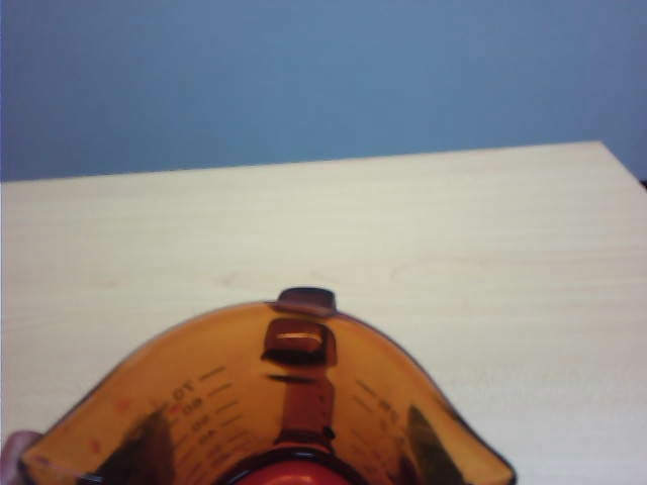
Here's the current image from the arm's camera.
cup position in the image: (273, 403)
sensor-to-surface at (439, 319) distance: 0.302 meters
